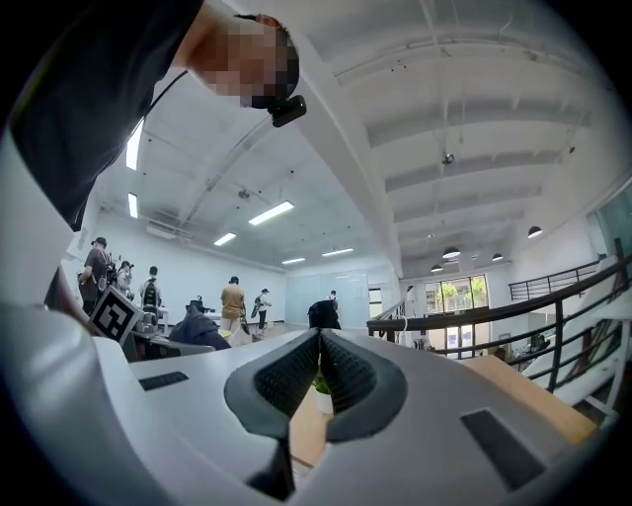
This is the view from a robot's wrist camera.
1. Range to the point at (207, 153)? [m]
1.92 m
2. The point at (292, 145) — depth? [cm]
219 cm
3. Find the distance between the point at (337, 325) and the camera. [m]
2.39 m
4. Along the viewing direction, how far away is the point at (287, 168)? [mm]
2679 mm
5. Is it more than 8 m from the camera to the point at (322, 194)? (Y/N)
N
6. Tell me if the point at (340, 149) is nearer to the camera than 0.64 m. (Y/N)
N
